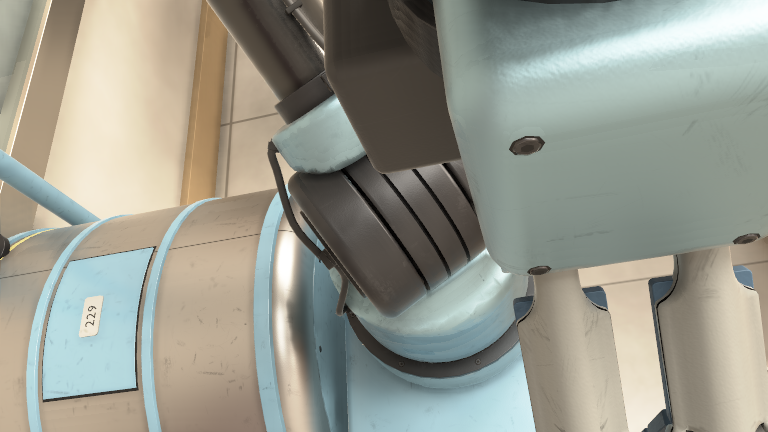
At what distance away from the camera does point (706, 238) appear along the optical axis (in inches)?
4.15

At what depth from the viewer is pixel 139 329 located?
25.09 inches

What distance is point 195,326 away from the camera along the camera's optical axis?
2.046 ft

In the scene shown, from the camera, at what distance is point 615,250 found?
10.8cm

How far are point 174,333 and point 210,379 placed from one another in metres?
0.061

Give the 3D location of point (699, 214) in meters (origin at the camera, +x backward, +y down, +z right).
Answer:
(-0.097, 0.000, 0.049)

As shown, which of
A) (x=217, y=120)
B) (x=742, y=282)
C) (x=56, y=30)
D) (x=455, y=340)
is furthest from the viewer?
(x=217, y=120)

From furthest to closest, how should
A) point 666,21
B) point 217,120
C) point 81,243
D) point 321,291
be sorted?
point 217,120, point 81,243, point 321,291, point 666,21

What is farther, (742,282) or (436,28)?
(742,282)

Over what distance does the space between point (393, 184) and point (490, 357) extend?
0.233 metres

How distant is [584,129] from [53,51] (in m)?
1.159

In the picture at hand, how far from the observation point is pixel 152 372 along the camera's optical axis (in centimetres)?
62.0

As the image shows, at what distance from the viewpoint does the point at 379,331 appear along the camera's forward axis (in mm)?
524

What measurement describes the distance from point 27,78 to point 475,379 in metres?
0.845

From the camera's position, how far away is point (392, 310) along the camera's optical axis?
439 millimetres

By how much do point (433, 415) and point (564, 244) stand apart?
537 millimetres

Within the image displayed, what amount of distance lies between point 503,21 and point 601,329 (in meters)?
0.076

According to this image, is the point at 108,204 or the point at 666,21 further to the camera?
the point at 108,204

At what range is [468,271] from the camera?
49.1 cm

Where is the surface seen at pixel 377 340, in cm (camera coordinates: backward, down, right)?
(-58.9, 11.8, -0.6)

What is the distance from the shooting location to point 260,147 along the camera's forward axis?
1612 mm

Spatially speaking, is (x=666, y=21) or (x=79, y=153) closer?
(x=666, y=21)

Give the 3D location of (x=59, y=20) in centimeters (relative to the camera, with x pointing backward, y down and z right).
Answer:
(-107.3, -33.7, -55.9)
